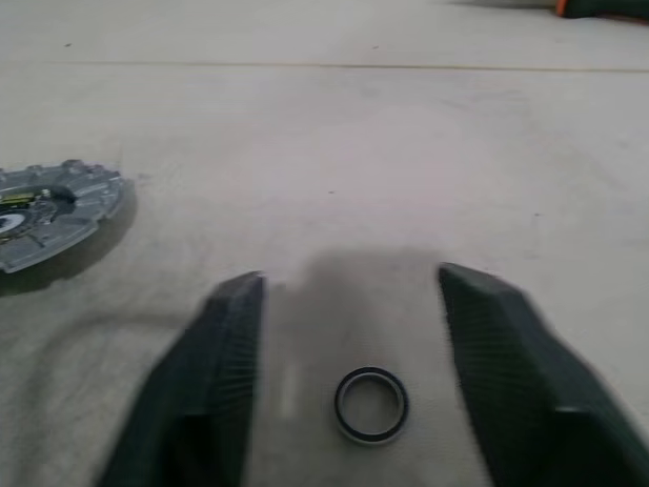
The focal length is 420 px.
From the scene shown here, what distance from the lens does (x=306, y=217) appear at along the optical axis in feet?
0.50

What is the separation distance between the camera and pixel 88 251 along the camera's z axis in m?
0.15

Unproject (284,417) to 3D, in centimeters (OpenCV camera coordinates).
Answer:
(-1.0, 4.4, 10.5)

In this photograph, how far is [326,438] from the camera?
0.331ft

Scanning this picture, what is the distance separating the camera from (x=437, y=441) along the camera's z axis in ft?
0.32

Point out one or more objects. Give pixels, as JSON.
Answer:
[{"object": "small ring", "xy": [369, 406]}]

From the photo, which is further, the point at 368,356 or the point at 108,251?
the point at 108,251

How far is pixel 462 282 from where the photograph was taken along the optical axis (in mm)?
92

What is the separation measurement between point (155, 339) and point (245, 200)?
6.2 cm

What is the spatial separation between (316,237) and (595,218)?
0.09 metres

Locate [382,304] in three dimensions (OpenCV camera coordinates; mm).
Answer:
(17, 18, 125)

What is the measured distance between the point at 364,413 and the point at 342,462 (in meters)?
0.01

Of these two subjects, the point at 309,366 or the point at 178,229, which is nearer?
the point at 309,366

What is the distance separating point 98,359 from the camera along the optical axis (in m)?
0.12

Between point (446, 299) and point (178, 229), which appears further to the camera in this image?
point (178, 229)

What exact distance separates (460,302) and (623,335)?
54mm

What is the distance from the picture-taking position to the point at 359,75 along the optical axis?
21.5 centimetres

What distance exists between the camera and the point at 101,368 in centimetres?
11.8
